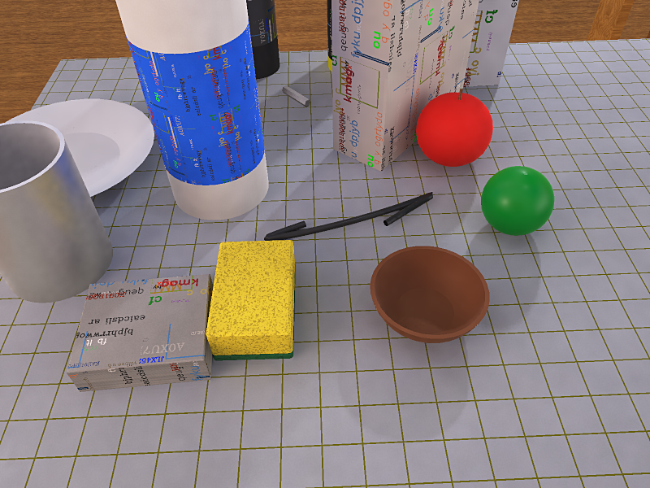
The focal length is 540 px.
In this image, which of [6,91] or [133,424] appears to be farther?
[6,91]

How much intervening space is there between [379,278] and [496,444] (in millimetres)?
134

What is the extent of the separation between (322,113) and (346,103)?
0.10 meters

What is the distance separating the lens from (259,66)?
0.63 m

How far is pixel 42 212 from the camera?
0.36 m

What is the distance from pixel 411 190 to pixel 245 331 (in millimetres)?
221

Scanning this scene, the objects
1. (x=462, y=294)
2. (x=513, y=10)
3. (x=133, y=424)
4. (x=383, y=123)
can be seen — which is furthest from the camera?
(x=513, y=10)

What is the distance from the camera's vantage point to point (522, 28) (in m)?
2.55

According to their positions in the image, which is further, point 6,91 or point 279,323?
point 6,91

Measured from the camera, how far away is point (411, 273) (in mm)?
413

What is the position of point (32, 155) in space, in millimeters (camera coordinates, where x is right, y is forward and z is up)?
(-223, 411, 67)

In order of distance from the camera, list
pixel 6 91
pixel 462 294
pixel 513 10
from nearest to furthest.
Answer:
1. pixel 462 294
2. pixel 513 10
3. pixel 6 91

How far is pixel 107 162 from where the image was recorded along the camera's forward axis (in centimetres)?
52.7

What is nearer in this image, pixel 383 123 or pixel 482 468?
pixel 482 468

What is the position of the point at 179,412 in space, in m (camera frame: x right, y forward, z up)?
(-0.095, 0.351, -0.110)

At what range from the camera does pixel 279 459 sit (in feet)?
1.08

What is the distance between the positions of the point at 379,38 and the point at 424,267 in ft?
0.60

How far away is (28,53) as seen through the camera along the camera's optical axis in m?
2.48

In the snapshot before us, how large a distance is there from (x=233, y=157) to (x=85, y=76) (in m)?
0.33

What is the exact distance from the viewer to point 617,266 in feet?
1.41

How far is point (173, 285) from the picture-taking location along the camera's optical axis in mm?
390

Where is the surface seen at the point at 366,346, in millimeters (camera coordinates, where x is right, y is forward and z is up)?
(30, 383, -72)

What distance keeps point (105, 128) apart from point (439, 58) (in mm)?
345
